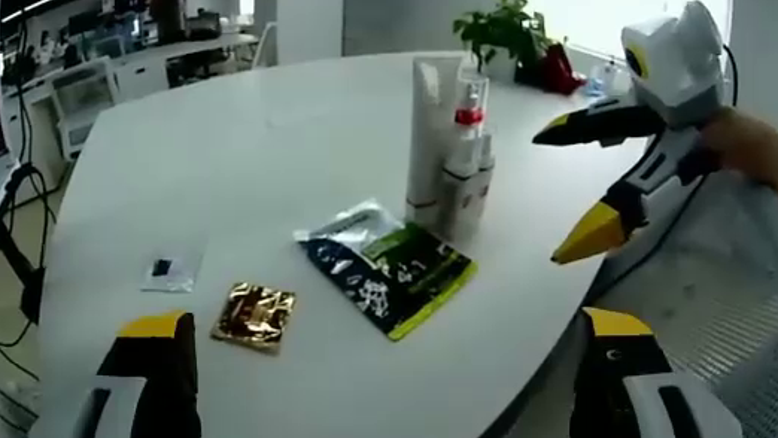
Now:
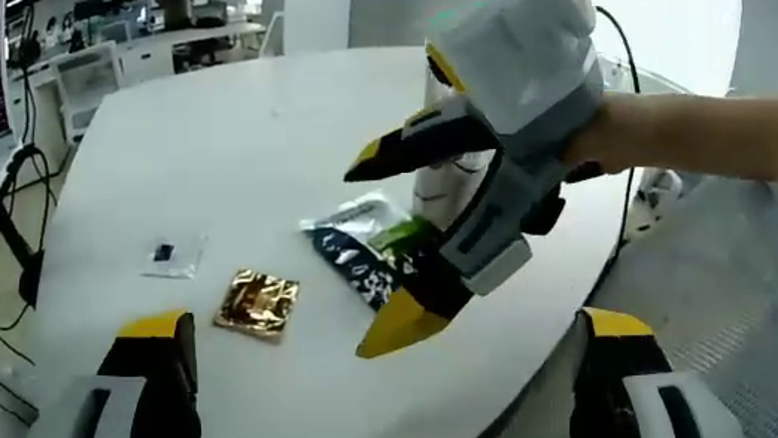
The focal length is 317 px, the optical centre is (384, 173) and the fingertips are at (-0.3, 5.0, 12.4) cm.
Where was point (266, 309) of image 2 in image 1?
[263, 320]
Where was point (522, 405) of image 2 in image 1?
[525, 407]
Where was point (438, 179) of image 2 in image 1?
[429, 186]
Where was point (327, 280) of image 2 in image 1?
[322, 291]
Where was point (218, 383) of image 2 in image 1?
[217, 393]
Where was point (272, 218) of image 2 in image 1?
[266, 230]
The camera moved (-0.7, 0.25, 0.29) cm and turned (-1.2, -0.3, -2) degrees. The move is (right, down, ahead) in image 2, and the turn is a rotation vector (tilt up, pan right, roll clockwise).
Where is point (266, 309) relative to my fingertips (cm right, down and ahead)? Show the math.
Match in image 1: (263, 320)
Lens distortion: too large to triangulate
Depth ~ 23.3 cm
Right of the camera ~ -9.8 cm
Down from the camera ~ 11.3 cm
From the fingertips = (right, down, depth) - fingertips = (-9.8, 11.3, 23.3) - (-0.3, 5.0, 12.4) = (-9.5, 6.3, 10.9) cm
Between the fingers? no
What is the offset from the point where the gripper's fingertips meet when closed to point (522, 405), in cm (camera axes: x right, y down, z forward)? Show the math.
Match in image 1: (525, 407)
Lens distortion: too large to triangulate
Depth ~ 16.9 cm
Right of the camera ~ 10.2 cm
Down from the camera ~ 17.1 cm
From the fingertips = (right, down, depth) - fingertips = (10.2, 17.1, 16.9) - (-0.3, 5.0, 12.4) = (10.5, 12.1, 4.5) cm
Between the fingers? no
